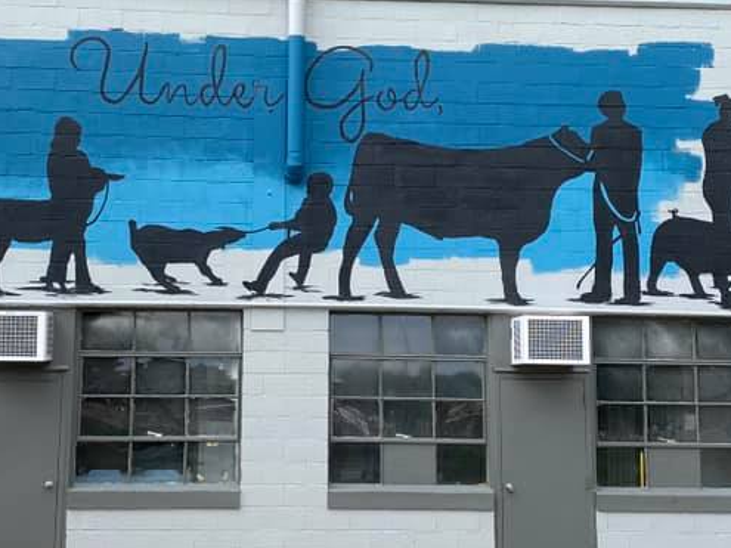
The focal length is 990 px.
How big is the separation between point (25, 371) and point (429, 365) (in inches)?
146

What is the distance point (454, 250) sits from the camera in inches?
369

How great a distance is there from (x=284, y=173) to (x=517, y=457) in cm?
340

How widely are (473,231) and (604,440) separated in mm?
2322

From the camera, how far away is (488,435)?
30.3 ft

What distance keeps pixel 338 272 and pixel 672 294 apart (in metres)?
3.18

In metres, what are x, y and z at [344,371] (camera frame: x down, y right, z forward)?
(0.91, -0.20, 9.17)

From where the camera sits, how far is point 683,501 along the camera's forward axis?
9.28 meters

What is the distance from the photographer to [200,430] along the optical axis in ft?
29.5

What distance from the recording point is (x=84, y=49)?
362 inches

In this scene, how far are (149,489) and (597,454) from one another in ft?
13.6

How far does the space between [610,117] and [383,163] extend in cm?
226

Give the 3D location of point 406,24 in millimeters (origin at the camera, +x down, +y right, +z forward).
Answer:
(-2401, 388, 9601)

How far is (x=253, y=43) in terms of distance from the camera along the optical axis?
9391 mm

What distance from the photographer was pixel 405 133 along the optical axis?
372 inches

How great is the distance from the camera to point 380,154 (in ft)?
30.8

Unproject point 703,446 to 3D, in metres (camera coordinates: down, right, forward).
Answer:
(1.64, 3.18, 9.52)

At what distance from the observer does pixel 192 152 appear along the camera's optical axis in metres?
9.19
